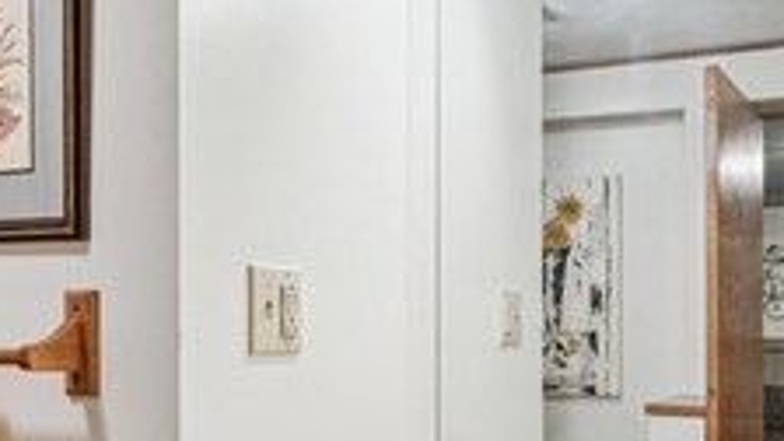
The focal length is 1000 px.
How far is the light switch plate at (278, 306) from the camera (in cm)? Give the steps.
Endpoints: (274, 266), (274, 358)
Physical span ≈ 13.0 cm
Span in the image = 358 − 266 = 92 px
Distance from the camera = focal length × physical span / span in the image = 1000 × 13.0 / 92 = 141.3 cm
